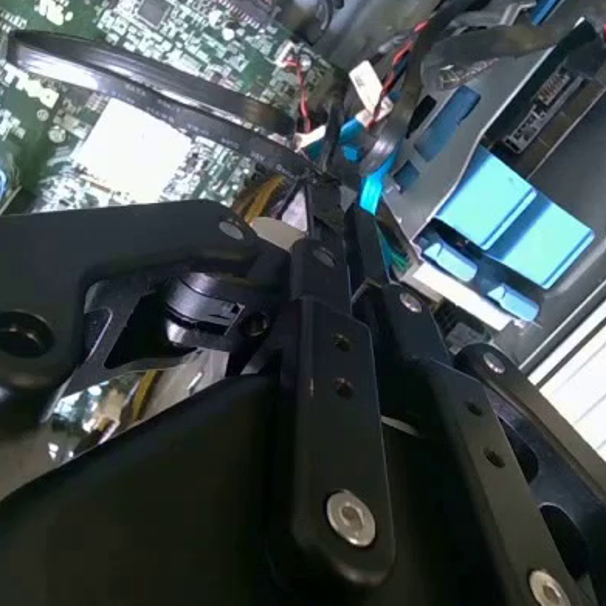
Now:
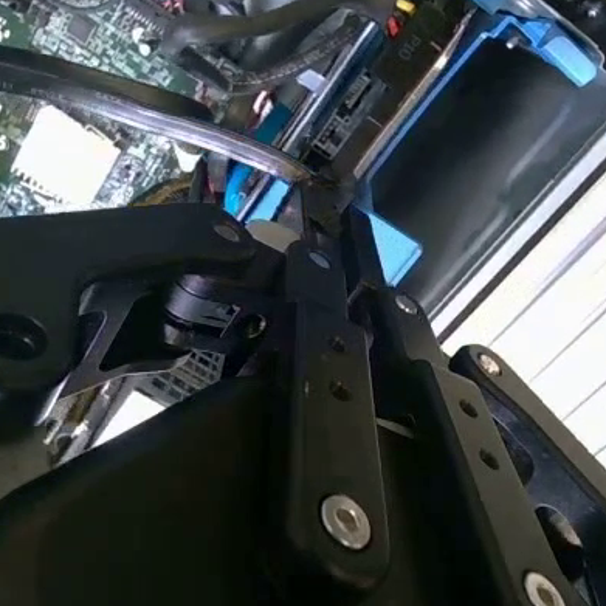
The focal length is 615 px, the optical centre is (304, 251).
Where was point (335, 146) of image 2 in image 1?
[525, 140]
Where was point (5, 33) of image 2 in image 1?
[67, 15]
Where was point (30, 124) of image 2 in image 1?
[91, 114]
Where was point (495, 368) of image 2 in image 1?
on the gripper
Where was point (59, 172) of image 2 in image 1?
[121, 165]
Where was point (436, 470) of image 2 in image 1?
on the gripper
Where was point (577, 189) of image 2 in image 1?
out of view
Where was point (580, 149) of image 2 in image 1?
out of view
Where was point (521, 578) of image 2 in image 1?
on the gripper
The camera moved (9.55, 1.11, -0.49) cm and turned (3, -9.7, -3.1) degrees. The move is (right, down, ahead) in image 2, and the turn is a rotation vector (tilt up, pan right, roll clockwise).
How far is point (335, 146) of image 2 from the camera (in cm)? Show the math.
Match in image 1: (525, 140)
Lens distortion: small
With the camera's turn undone = (525, 140) rotated by (-3, 9.7, 3.1) degrees = (654, 181)
Shift in x = 654 − 335 = 319 px
Pixels from centre = 654 − 304 = 350 px
Depth = (focal length × move right − pixels from centre × move ahead) / shift = (615 × 9.55 − 350 × (-0.49)) / 319 = (5873.25 − (-171.5)) / 319 = 6044.75 / 319 = 18.9 cm
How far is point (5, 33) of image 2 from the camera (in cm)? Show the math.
Match in image 1: (67, 15)
Lens distortion: small
With the camera's turn undone = (67, 15) rotated by (-3, 9.7, 3.1) degrees = (195, 52)
Shift in x = 195 − 5 = 190 px
Pixels from centre = 195 − 304 = -109 px
Depth = (focal length × move right − pixels from centre × move ahead) / shift = (615 × 9.55 − (-109) × (-0.49)) / 190 = (5873.25 − 53.41) / 190 = 5819.84 / 190 = 30.6 cm
